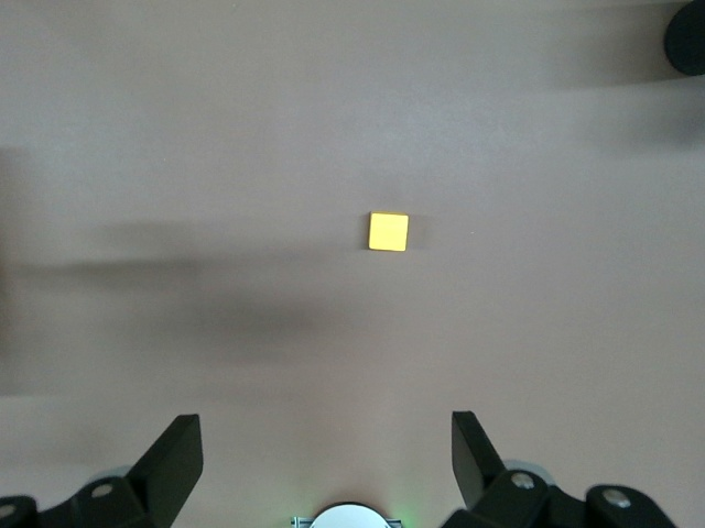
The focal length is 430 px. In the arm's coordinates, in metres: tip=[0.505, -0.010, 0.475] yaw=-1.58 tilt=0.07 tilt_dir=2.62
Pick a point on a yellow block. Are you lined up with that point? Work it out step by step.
Yellow block: pixel (388, 226)
Spot straight below the gripper: (355, 249)
Error right in the image: about 0.047 m
Error up in the image: about 0.037 m
Image right, in the arm's axes = (cos(yaw), sin(yaw)) = (cos(-1.58), sin(-1.58)) = (-0.009, -1.000)
Image up, in the arm's axes = (-sin(yaw), cos(yaw)) = (1.000, -0.009)
Move = error right * image right + error up * image up = 0.047 * (-0.009, -1.000) + 0.037 * (1.000, -0.009) = (0.037, -0.047) m
Goal = tip + move = (0.505, -0.010) + (0.037, -0.047) = (0.542, -0.057) m
Length of the move = sqrt(0.037^2 + (-0.047)^2) = 0.060 m
Lined up (within 0.02 m)? 0.060 >= 0.02, so no
